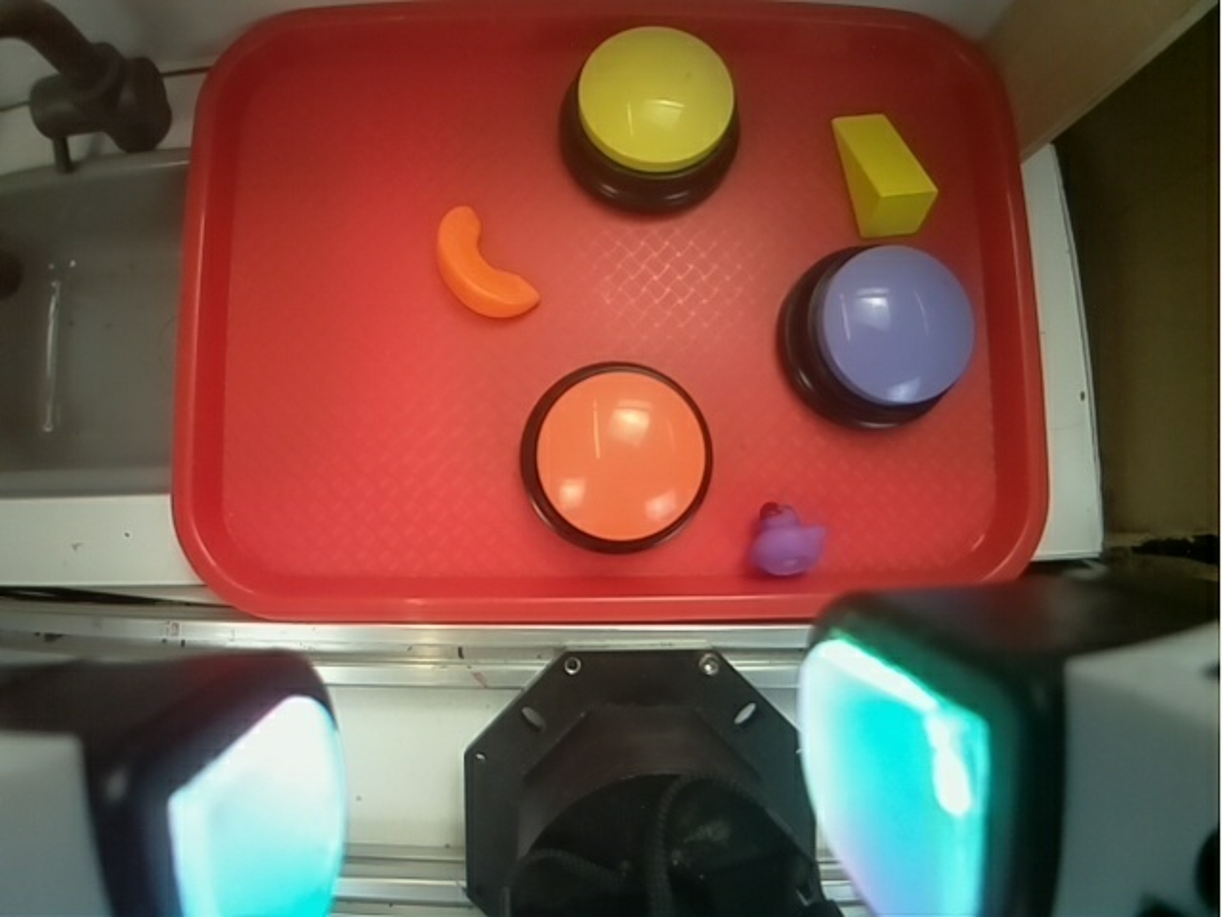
will need to grip the orange button @ (615, 455), how wide is it
I need it in inches. Answer in JSON. Answer: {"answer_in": 3.3}
Hey, how wide's the small purple toy in inches? Answer in JSON. Answer: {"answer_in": 1.3}
Does the yellow wedge fit in 3.4 inches of space side to side? Answer in JSON. Answer: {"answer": true}
The purple-topped button @ (881, 333) is how far from the camera in inches? Answer in JSON. Answer: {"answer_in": 11.0}
Say how far the yellow-topped button @ (652, 109) is from the purple-topped button @ (881, 333). I need it in inches. Answer in JSON. Answer: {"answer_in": 5.7}
